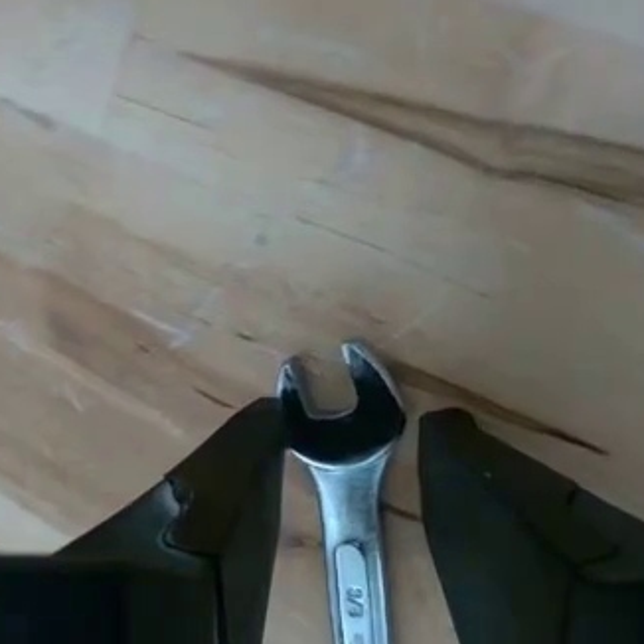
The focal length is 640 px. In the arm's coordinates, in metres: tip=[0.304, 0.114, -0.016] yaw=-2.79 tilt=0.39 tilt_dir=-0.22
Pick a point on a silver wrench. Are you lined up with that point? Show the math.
Silver wrench: pixel (346, 471)
Where the gripper would land: (355, 418)
Offset right in the picture ~ 0.001 m
Offset up in the picture ~ -0.006 m
Picture right, in the arm's axes = (cos(yaw), sin(yaw)) = (cos(-2.79), sin(-2.79)) = (-0.939, -0.344)
Picture up, in the arm's axes = (-sin(yaw), cos(yaw)) = (0.344, -0.939)
Move = offset right * picture right + offset up * picture up = 0.001 * (-0.939, -0.344) + (-0.006) * (0.344, -0.939) = (-0.003, 0.005) m
New position = tip + move = (0.304, 0.114) + (-0.003, 0.005) = (0.301, 0.119) m
Length of the move = sqrt((-0.003)**2 + 0.005**2) = 0.006 m
Lined up (within 0.02 m)? 0.006 < 0.02, so yes
